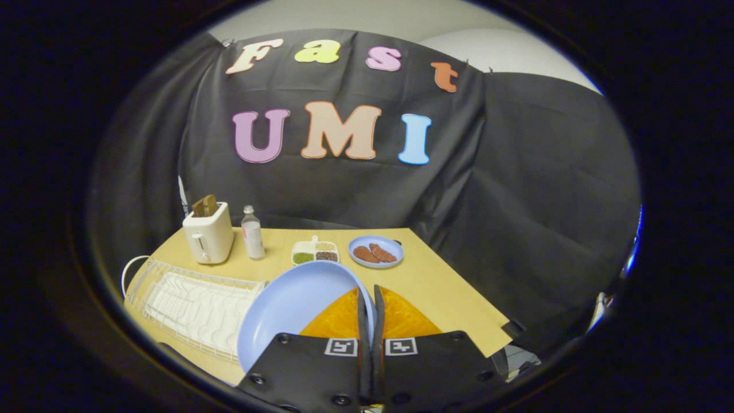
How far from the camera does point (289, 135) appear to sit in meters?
0.678

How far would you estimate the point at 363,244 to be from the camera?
0.668 meters

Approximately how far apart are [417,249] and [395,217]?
25.6 centimetres

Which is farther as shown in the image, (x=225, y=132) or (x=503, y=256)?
(x=503, y=256)

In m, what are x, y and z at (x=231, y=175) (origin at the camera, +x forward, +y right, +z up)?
(0.671, -0.638, 0.205)

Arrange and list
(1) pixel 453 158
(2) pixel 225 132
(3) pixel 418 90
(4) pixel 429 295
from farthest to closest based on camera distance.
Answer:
(1) pixel 453 158 → (3) pixel 418 90 → (2) pixel 225 132 → (4) pixel 429 295

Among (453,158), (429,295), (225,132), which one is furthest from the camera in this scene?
(453,158)

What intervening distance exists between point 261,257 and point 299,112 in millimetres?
668

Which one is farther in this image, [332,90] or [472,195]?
[472,195]

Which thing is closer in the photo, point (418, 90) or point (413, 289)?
point (413, 289)

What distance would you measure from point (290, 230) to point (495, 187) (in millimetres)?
986

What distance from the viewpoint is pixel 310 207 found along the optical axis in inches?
32.37

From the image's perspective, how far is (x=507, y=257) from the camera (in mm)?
715

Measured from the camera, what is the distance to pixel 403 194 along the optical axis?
866 millimetres

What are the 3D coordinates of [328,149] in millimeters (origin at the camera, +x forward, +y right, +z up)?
(741, -178, 315)

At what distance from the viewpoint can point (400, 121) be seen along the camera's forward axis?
75.2cm

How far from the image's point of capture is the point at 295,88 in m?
0.593

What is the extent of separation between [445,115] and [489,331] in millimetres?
1039

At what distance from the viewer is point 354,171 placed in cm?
80.1

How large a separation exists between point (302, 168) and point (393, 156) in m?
0.409

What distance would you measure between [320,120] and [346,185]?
1.153 feet

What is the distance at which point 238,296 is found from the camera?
330 millimetres

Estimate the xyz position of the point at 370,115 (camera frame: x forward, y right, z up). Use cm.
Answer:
(71.7, 0.2, 49.5)
